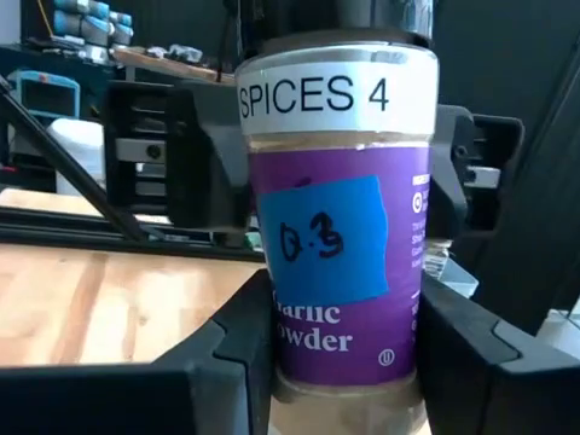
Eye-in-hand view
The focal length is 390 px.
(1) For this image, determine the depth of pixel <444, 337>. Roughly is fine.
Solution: Approximately 8 cm.
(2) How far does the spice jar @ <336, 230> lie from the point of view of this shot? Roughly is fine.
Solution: Approximately 8 cm.
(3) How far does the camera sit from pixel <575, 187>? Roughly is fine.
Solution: Approximately 151 cm.
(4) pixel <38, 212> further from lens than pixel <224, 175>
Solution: Yes.
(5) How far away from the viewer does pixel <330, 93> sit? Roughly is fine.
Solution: Approximately 7 cm.
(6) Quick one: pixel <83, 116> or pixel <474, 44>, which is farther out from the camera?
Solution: Pixel <83, 116>.
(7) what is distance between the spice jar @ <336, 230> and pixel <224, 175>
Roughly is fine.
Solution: Approximately 5 cm.
